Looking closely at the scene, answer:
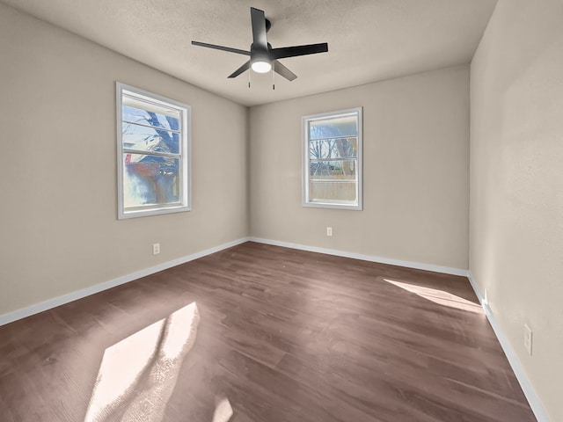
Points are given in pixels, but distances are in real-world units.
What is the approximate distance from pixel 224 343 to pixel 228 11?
2647mm

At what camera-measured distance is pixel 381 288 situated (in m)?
2.80

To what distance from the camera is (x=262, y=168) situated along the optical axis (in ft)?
15.7

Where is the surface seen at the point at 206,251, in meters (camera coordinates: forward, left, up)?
(4.12, 1.22, -0.65)

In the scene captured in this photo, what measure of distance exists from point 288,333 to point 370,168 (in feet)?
8.75

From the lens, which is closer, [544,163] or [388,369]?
[544,163]

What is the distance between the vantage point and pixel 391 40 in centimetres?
257

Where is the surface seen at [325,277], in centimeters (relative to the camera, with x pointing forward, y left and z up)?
(316, -55, -82)

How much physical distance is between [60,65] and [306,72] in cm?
259

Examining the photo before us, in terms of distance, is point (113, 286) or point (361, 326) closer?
point (361, 326)

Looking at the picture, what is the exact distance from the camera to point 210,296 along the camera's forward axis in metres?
2.63

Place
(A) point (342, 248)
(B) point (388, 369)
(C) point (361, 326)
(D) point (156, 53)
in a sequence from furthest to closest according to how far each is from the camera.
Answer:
(A) point (342, 248) → (D) point (156, 53) → (C) point (361, 326) → (B) point (388, 369)

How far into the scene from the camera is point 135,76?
119 inches

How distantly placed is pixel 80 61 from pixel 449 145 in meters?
4.19

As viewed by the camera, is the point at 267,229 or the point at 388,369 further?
the point at 267,229

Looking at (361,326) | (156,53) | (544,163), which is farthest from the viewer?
(156,53)

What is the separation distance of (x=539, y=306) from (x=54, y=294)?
11.9 ft

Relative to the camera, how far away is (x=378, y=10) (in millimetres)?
2129

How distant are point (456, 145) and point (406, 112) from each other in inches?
29.5

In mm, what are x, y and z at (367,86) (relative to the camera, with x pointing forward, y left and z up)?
(3676, -1236, 1794)

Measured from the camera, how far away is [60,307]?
2.40 metres

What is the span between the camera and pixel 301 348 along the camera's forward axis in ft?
5.87

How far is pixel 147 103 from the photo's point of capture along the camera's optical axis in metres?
3.28
